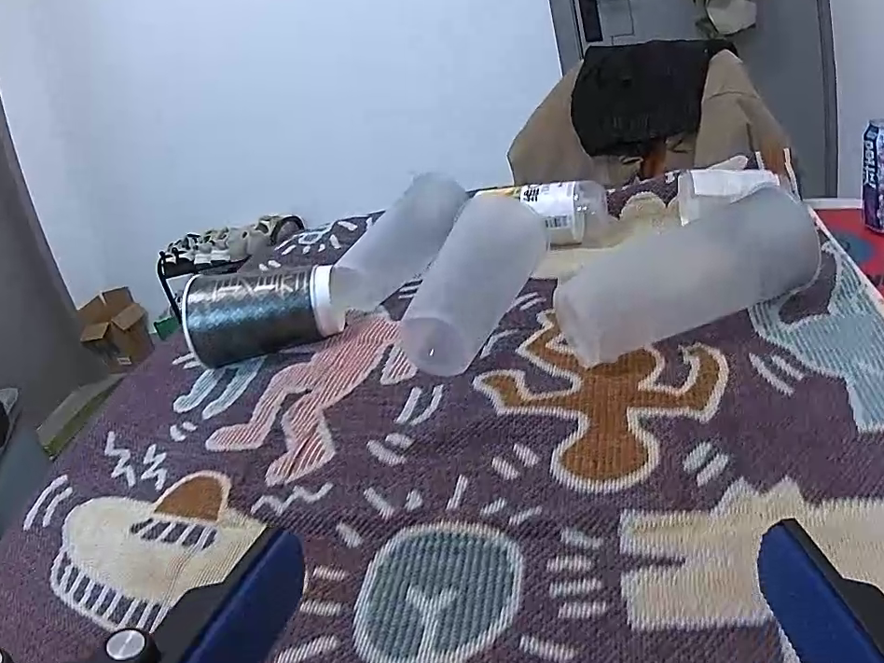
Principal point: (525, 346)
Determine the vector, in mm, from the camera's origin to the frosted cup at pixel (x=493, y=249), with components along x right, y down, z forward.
(-26, -85, 438)
